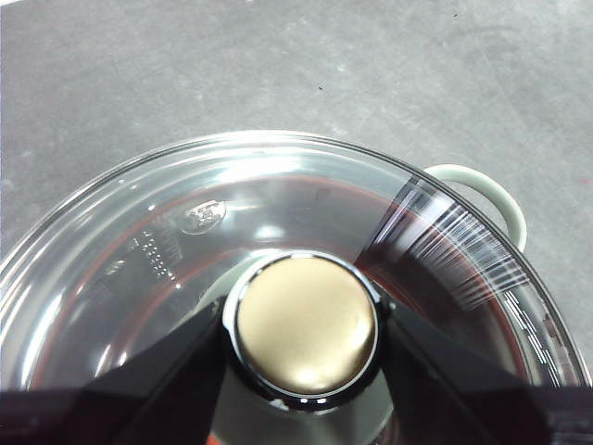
Please report the distance between the lens and point column 515, row 157.
Answer: about 41.7cm
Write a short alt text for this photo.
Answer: Black gripper fingers at the round knob of a clear lid, with a grey surface behind.
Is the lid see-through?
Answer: Yes, it is clear.
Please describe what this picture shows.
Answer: A close view from above of a clear round lid with a black-rimmed, gold-topped knob between dark gripper fingers, and a pale green loop handle sticking out at the right over a grey surface.
At what distance from the camera does point column 291, row 227 appear?
Answer: about 21.2cm
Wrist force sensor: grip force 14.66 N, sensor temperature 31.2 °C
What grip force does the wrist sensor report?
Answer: 14.66 N
Please report the distance between the lens and the pot handle seen at column 491, row 190.
Answer: about 24.5cm
